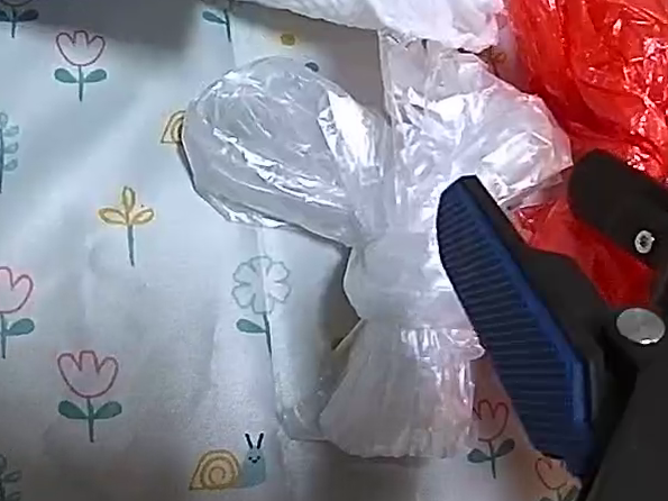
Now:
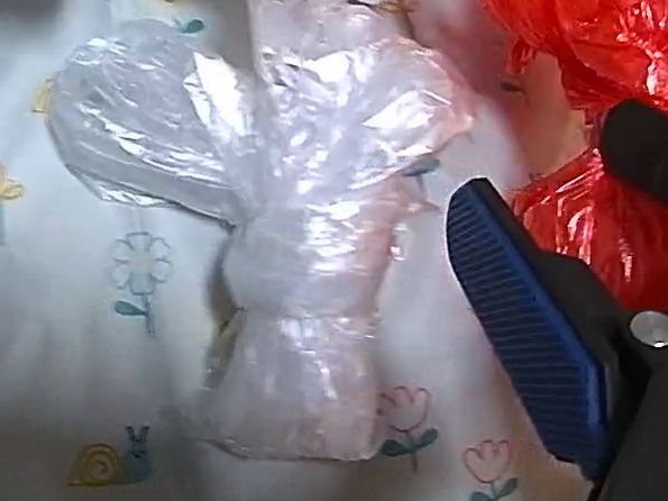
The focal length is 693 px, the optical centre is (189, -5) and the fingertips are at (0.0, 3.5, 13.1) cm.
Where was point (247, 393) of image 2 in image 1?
[361, 398]
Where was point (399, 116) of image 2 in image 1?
[509, 154]
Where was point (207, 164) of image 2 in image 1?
[331, 191]
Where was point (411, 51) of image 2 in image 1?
[517, 96]
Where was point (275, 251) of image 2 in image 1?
[401, 268]
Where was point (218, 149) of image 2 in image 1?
[343, 178]
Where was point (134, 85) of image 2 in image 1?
[271, 118]
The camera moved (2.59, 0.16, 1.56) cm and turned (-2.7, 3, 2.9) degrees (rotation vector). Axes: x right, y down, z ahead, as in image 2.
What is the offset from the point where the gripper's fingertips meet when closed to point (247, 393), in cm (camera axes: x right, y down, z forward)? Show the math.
In image 1: (361, 398)
Lens distortion: too large to triangulate
Depth ≈ 12.8 cm
Right of the camera ≈ 1.2 cm
Down from the camera ≈ 8.4 cm
From the fingertips = (right, down, depth) − fingertips = (1.2, 8.4, 12.8) − (0.0, 3.5, 13.1) = (1.2, 4.9, -0.3) cm
Would closing now pinch that exact spot? no
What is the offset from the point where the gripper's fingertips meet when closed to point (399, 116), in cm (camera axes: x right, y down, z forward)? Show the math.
In image 1: (509, 154)
Lens distortion: too large to triangulate
Depth ≈ 14.2 cm
Right of the camera ≈ 4.5 cm
Down from the camera ≈ 2.6 cm
From the fingertips = (right, down, depth) − fingertips = (4.5, 2.6, 14.2) − (0.0, 3.5, 13.1) = (4.5, -0.9, 1.1) cm
Would closing now pinch that exact spot? maybe
